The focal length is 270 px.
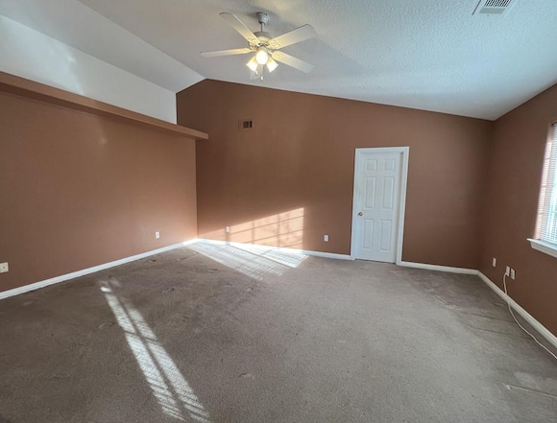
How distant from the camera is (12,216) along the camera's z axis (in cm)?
326

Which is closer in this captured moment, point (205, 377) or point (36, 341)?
point (205, 377)

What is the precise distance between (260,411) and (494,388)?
65.0 inches

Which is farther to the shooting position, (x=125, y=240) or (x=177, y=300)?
(x=125, y=240)

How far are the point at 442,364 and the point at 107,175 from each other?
192 inches

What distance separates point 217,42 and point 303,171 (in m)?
2.40

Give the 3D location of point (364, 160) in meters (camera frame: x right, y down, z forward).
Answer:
(1.47, -0.87, 4.47)

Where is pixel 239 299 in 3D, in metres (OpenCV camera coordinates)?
(-0.46, 1.05, 3.18)

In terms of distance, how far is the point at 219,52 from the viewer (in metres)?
2.61

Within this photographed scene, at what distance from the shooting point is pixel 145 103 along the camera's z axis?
4.97 m

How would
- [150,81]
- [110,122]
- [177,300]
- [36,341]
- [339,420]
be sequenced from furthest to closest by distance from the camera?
[150,81], [110,122], [177,300], [36,341], [339,420]

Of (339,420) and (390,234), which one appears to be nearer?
(339,420)

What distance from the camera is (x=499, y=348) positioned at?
7.42 ft

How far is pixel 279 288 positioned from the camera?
3.51m

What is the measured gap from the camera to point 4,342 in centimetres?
237

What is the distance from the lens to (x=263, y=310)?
292 centimetres

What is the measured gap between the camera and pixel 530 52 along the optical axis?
6.72 feet

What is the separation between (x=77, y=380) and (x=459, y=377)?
280 centimetres

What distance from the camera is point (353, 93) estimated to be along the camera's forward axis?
4.05 meters

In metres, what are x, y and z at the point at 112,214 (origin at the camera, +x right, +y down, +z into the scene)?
(-2.67, 0.04, 4.37)

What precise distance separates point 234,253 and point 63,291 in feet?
8.30

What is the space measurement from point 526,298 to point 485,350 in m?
1.01

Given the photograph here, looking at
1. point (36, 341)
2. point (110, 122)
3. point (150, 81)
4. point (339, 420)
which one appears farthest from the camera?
point (150, 81)
